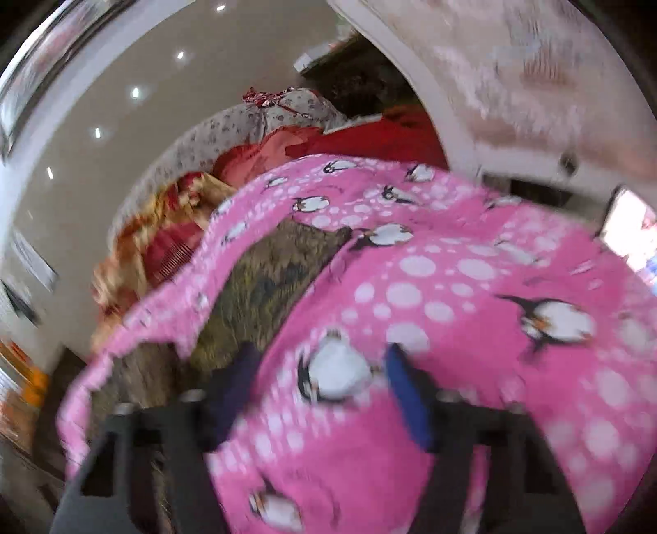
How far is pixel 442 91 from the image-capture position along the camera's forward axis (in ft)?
0.694

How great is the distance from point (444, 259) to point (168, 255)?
2.610 ft

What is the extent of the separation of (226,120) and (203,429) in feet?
3.302

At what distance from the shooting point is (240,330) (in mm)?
217

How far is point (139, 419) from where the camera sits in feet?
0.186

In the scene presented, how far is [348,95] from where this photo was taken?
84.7cm

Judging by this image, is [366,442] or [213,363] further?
[213,363]

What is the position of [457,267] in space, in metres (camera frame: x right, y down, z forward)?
(0.084, -0.008, 0.137)

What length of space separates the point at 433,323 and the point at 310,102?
3.142 ft

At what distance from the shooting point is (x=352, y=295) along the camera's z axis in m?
0.160

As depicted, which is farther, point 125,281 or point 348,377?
point 125,281

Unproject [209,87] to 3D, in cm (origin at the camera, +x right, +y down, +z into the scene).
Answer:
(-50.9, -90.0, 83.2)

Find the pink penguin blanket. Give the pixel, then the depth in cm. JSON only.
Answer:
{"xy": [472, 287], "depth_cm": 12.2}

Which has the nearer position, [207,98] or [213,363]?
[213,363]

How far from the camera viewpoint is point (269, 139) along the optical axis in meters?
0.731

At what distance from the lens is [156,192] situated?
779 millimetres

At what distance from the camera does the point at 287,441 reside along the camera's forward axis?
0.425 feet

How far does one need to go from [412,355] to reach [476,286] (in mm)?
55
